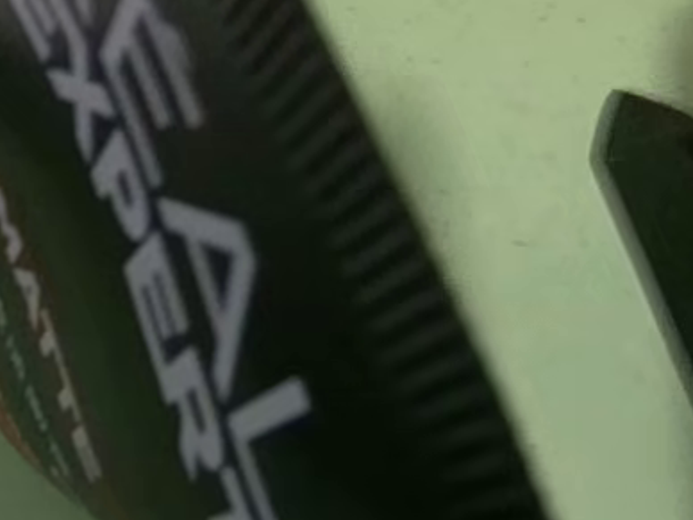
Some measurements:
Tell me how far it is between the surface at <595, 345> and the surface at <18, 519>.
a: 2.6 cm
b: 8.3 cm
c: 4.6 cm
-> b: 8.3 cm
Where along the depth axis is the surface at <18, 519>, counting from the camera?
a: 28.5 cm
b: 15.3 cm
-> b: 15.3 cm
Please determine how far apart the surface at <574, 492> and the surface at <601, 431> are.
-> 0.9 cm
